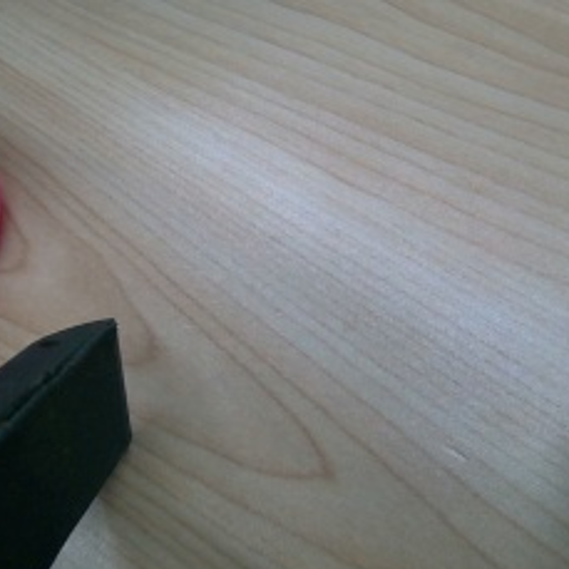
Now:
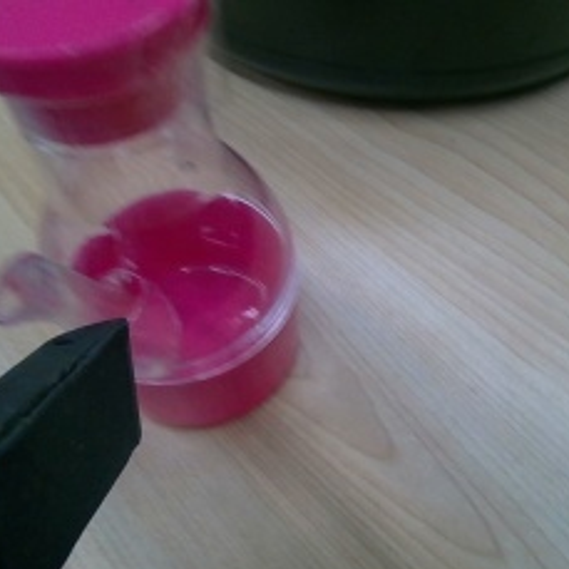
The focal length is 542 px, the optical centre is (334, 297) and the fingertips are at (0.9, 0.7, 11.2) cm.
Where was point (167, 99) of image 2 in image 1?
out of view
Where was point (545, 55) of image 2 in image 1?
out of view
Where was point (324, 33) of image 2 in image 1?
out of view
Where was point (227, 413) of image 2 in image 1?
out of view
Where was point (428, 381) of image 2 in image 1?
[209, 240]
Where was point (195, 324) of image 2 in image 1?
out of view
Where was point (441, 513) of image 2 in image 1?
[231, 427]
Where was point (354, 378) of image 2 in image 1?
[95, 258]
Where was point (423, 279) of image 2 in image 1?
[201, 106]
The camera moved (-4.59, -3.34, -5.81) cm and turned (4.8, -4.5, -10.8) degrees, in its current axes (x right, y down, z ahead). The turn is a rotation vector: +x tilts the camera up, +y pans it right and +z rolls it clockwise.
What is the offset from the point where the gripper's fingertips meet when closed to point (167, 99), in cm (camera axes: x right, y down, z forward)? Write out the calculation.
Match in image 1: out of view, so can't triangulate
Depth by eye ~ 10.8 cm
Right of the camera = (x - centre x) * depth / focal length = (167 - 334) * 10.8 / 542 = -3.3 cm
Down from the camera = (y - centre y) * depth / focal length = (99 - 297) * 10.8 / 542 = -3.9 cm
From the fingertips = (right, down, depth) - fingertips = (-3.3, -3.9, 10.8) - (0.9, 0.7, 11.2) = (-4.2, -4.6, -0.4) cm
Would closing now pinch that exact spot? no
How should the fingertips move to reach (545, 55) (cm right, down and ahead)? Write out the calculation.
Match in image 1: out of view, so can't triangulate
Depth by eye ~ 22.5 cm
Right of the camera = (x - centre x) * depth / focal length = (545 - 334) * 22.5 / 542 = 8.8 cm
Down from the camera = (y - centre y) * depth / focal length = (55 - 297) * 22.5 / 542 = -10.0 cm
From the fingertips = (right, down, depth) - fingertips = (8.8, -10.0, 22.5) - (0.9, 0.7, 11.2) = (7.9, -10.7, 11.3) cm
Would closing now pinch that exact spot? no
